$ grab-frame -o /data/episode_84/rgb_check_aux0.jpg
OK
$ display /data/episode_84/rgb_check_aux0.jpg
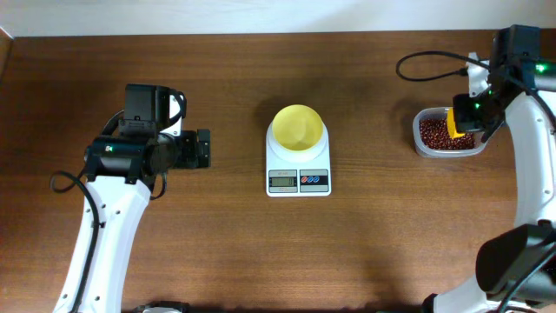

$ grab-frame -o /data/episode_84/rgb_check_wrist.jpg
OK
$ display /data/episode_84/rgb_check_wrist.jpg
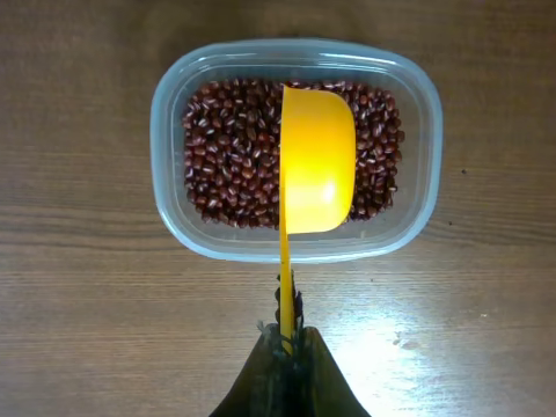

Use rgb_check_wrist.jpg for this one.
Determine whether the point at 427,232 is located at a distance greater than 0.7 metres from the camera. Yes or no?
No
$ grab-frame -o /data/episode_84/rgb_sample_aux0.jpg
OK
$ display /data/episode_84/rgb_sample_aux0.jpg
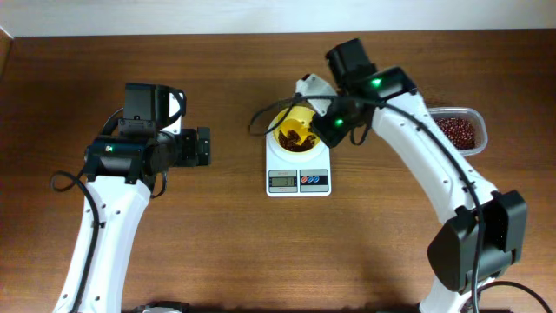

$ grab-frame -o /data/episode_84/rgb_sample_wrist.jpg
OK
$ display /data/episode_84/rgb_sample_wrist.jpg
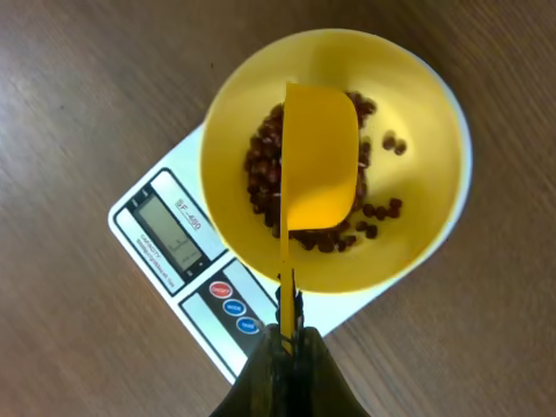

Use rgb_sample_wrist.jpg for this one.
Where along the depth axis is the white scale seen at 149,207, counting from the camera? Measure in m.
0.252
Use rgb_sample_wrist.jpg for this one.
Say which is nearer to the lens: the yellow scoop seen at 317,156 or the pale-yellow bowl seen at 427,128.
yellow scoop
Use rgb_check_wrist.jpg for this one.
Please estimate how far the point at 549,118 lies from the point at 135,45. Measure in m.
0.321
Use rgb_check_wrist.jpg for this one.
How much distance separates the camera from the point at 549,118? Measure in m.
0.292
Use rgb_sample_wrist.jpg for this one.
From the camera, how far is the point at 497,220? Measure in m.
0.237
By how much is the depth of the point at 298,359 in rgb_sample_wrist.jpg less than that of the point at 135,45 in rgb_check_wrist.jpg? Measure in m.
0.182
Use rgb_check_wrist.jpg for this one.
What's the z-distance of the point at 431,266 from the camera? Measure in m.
0.306
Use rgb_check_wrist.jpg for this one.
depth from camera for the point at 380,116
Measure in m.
0.235
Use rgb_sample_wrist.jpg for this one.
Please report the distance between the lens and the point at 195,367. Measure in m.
0.270
